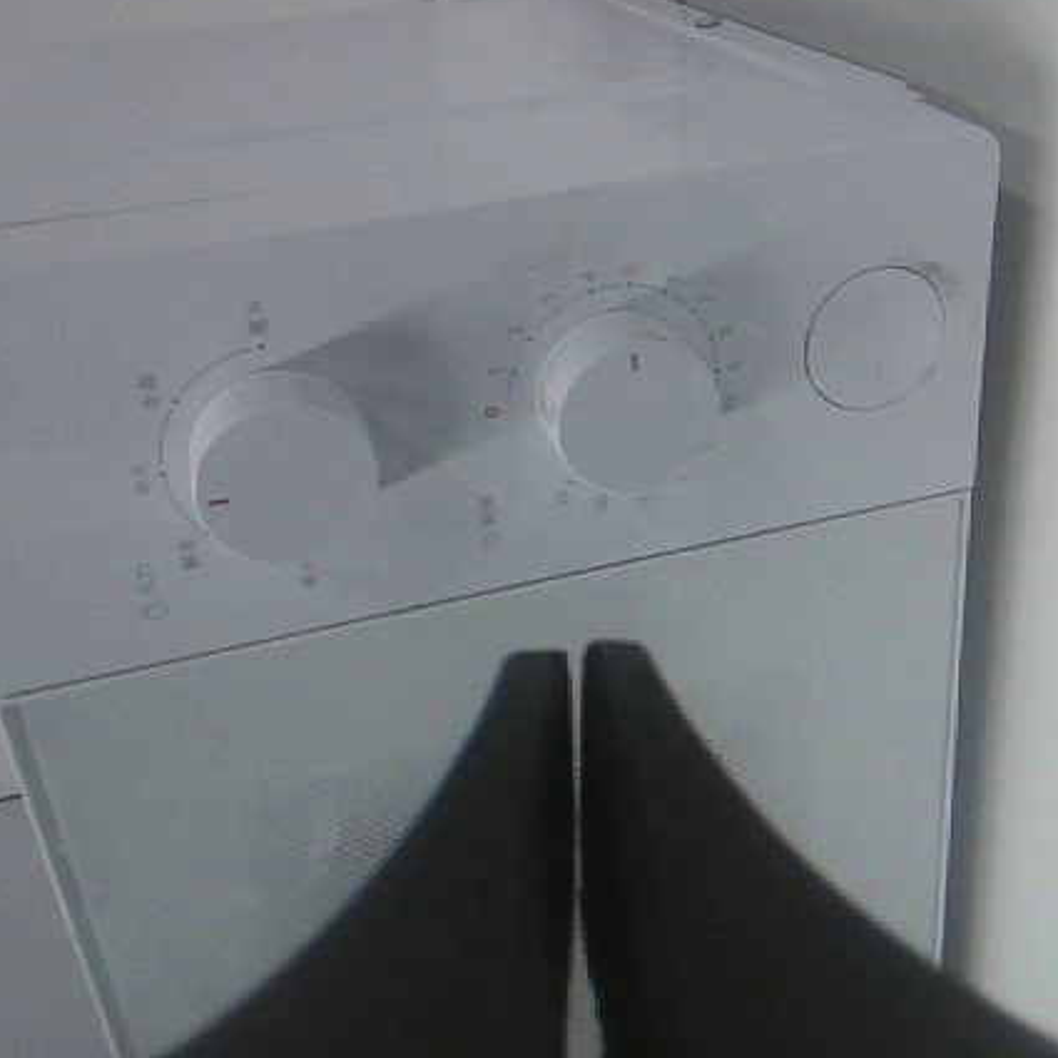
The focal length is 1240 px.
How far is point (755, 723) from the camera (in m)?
0.332
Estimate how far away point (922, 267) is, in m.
0.285
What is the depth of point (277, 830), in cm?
30.6
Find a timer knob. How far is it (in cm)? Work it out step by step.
Location: (628, 397)
Edge pixels: (563, 339), (684, 460)
Apparent span = √((684 - 563)² + (460 - 339)²) = 171 px
Actual span ≈ 3.8 cm
Distance from the camera = focal length × actual span / apparent span = 1240 × 3.8 / 171 = 27.6 cm
